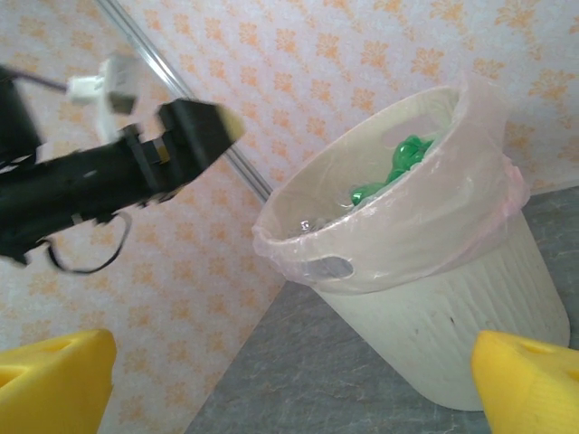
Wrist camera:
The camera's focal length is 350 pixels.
viewer distance to point 226,28 (mm) ... 769
foreground pick, point 533,165 vs point 85,153 ... point 85,153
3D distance between point 540,70 and point 533,165 (mm) ... 168
point 181,341 distance from viewpoint (mm) ... 828
closer one (point 540,70, point 183,89) ... point 540,70
